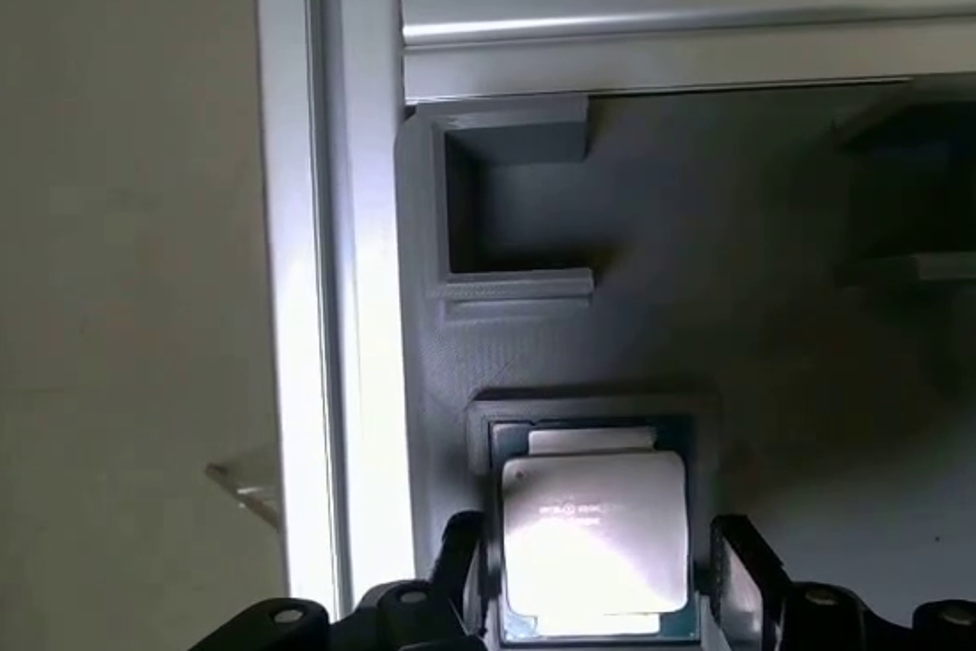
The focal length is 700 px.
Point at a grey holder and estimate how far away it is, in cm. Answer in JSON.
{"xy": [712, 293], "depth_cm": 16.9}
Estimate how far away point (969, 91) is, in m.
0.129
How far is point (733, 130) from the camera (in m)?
0.168
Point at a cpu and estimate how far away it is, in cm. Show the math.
Location: (595, 543)
Edges: (592, 427), (599, 641)
Span in pixels = √((599 − 592)² + (641 − 427)²) = 214 px
Real span ≈ 5.2 cm
Depth = focal length × real span ÷ span in pixels = 700 × 5.2 ÷ 214 = 17.0 cm
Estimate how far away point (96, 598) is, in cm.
103.3
